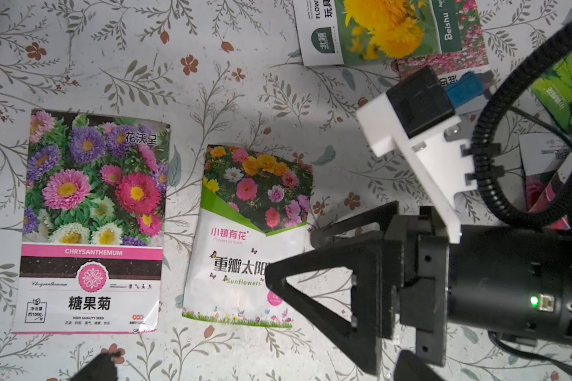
If the robot picked up the yellow-flower packet at pixel (x=369, y=9), it would carry it to the aster packet at pixel (x=92, y=222) by moving it to the left in the frame.
The yellow-flower packet at pixel (x=369, y=9) is the target; the vertical direction the white-fronted packet at pixel (x=246, y=240) needs to travel in the image is up.
direction to move the white-fronted packet at pixel (x=246, y=240) to reach the yellow-flower packet at pixel (x=369, y=9), left or right: right
the on-screen vertical direction for getting the aster packet at pixel (x=92, y=222) to the yellow-flower packet at pixel (x=369, y=9) is up
